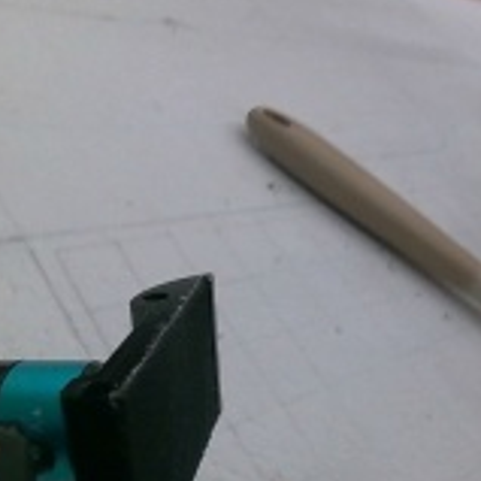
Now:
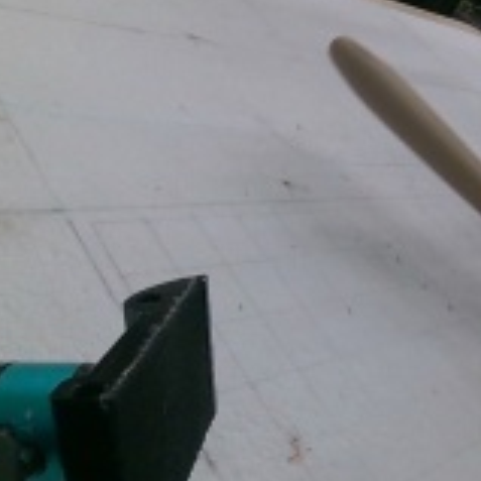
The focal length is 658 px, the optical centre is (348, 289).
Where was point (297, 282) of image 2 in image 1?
[282, 302]
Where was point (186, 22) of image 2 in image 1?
[162, 5]
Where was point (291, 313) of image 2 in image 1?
[275, 338]
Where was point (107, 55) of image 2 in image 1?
[74, 50]
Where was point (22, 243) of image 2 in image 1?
out of view
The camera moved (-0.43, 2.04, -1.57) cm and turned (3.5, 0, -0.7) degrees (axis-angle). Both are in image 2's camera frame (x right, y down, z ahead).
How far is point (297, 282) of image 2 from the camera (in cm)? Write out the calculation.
Match in image 1: (282, 302)
Lens distortion: small
Corrected for the turn = (282, 302) rotated by (-3.5, 0, 0.7) degrees = (281, 341)
Parallax in y = 341 - 282 = 59 px
Pixels from centre = 341 - 289 = 52 px
Depth = (focal length × move down - pixels from centre × move ahead) / parallax = (658 × 2.04 - 52 × (-1.57)) / 59 = (1342.32 - (-81.64)) / 59 = 1423.96 / 59 = 24.1 cm
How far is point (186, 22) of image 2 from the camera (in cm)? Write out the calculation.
Match in image 1: (162, 5)
Lens distortion: small
Corrected for the turn = (162, 5) rotated by (-3.5, 0, 0.7) degrees = (170, 49)
Parallax in y = 49 - 22 = 27 px
Pixels from centre = 49 - 289 = -240 px
Depth = (focal length × move down - pixels from centre × move ahead) / parallax = (658 × 2.04 - (-240) × (-1.57)) / 27 = (1342.32 - 376.8) / 27 = 965.52 / 27 = 35.8 cm
